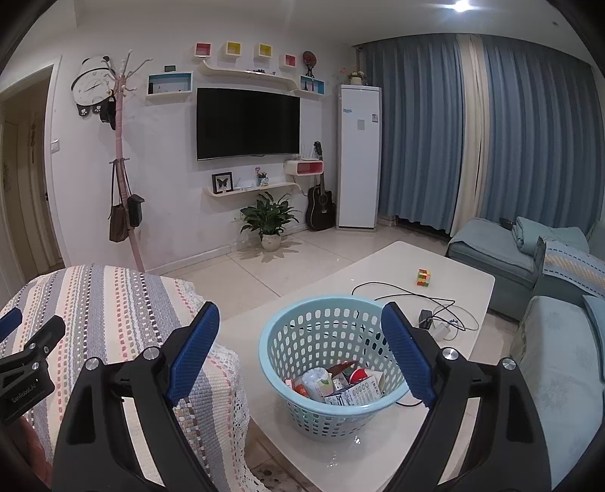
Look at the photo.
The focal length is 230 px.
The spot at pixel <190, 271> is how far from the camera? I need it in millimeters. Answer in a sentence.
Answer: In camera coordinates, the spot at pixel <190, 271> has a depth of 1816 millimeters.
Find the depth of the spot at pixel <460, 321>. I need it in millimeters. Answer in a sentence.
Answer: The distance between the lens and the spot at pixel <460, 321> is 694 millimeters.
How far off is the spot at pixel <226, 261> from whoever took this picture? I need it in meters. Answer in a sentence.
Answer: The spot at pixel <226, 261> lies at roughly 1.980 meters from the camera.
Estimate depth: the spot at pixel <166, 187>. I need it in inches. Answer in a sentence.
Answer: From the lens, the spot at pixel <166, 187> is about 62.5 inches away.
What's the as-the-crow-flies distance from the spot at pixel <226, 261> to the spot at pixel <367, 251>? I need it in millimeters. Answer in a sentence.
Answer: The direct distance between the spot at pixel <226, 261> and the spot at pixel <367, 251> works out to 1320 millimeters.
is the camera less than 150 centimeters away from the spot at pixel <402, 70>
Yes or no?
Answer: No
